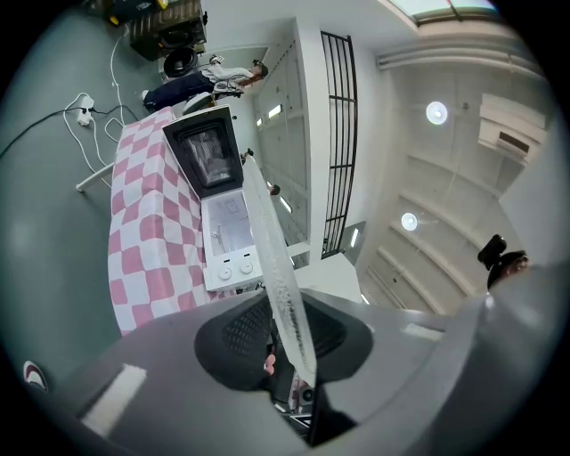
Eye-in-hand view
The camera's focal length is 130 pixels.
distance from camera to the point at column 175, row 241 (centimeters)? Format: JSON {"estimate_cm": 35.3}
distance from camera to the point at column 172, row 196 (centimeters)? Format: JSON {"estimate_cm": 38.3}
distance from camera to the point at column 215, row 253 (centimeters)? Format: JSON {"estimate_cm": 51.2}
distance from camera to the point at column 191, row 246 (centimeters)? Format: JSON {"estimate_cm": 43.8}
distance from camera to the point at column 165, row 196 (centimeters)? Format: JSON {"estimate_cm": 34.3}
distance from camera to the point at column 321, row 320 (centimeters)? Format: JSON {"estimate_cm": 7.0}
